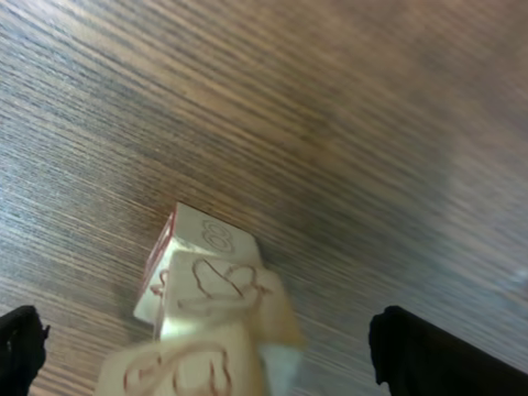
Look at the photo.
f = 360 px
Can you tell how far the pale wooden cube @ <202, 364> is from the camera (metres)? 0.06 m
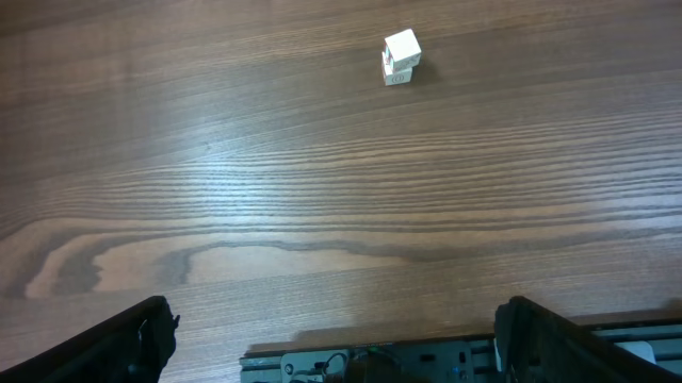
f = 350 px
Can you tell how far the cube @ <401, 48> is from the camera (metres)? 0.36 m
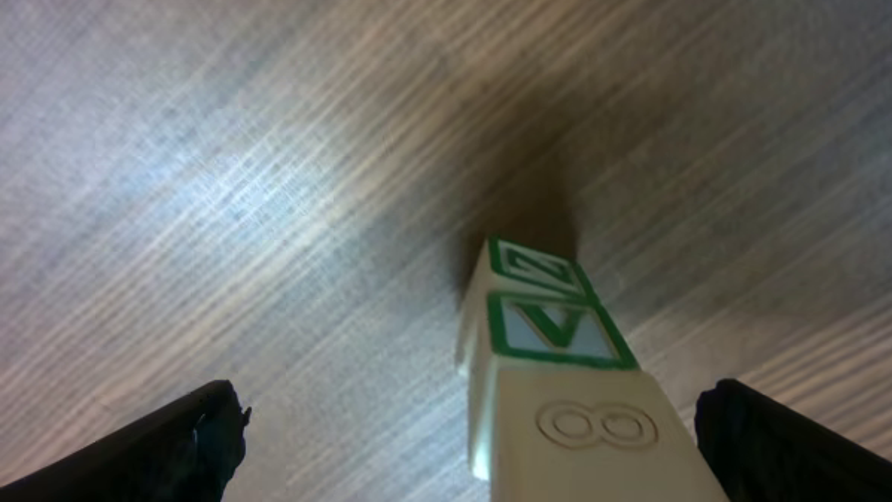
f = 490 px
Can you tell how far the pale wooden cube @ <593, 443> is from the camera (metres)? 0.07 m
